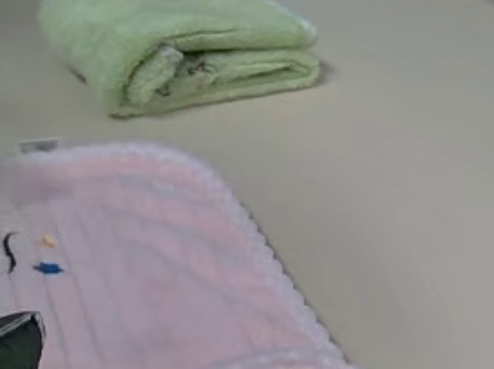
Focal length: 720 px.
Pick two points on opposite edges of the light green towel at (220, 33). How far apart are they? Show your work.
Physical size ≈ 15.6 cm
Edge pixels: (58, 48), (310, 25)
Apparent size = √((310 − 58)² + (48 − 25)²) = 253 px
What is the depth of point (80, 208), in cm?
34.1
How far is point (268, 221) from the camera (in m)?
0.340
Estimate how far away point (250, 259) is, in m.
0.314
